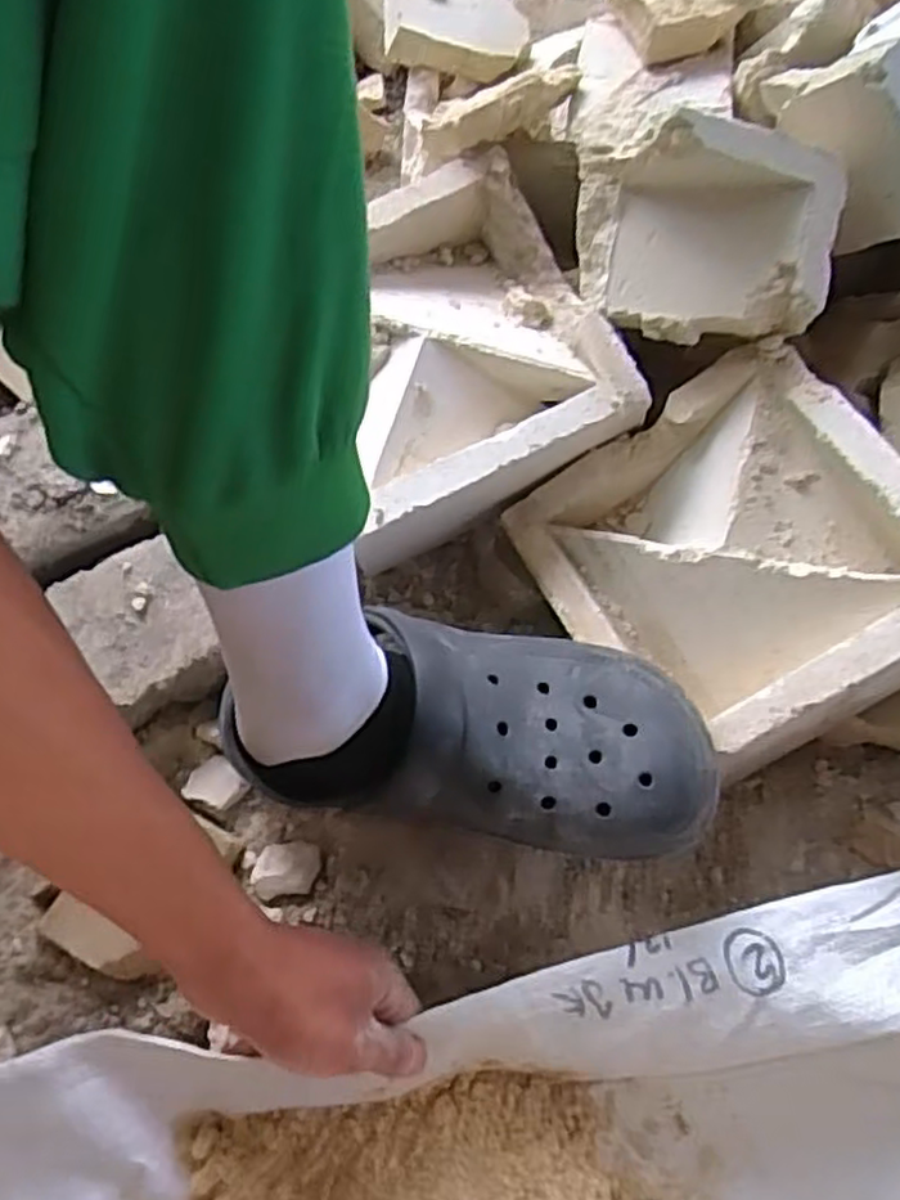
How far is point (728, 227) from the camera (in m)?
0.47
